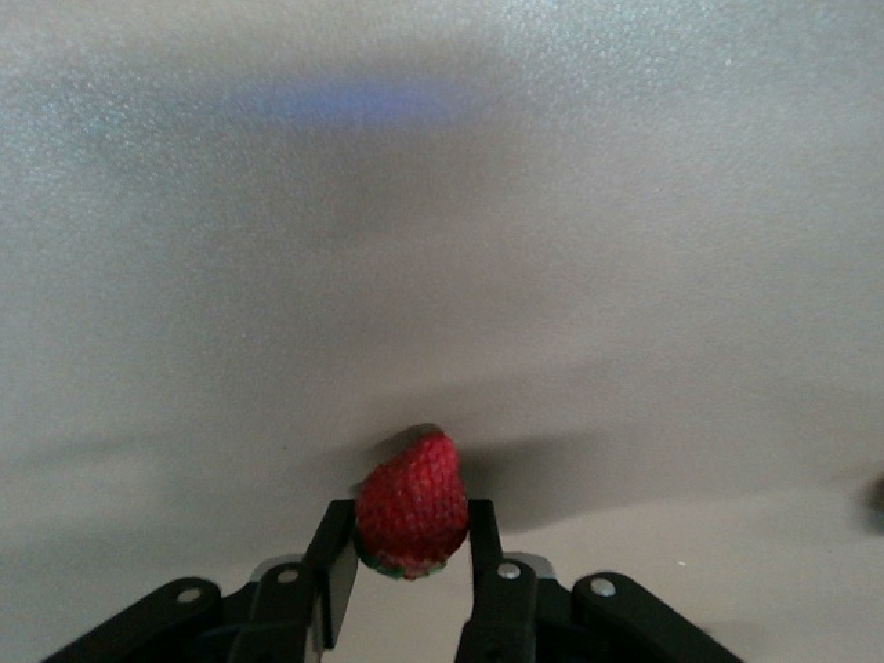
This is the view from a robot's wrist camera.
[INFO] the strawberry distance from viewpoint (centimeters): 14
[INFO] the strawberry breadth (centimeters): 3
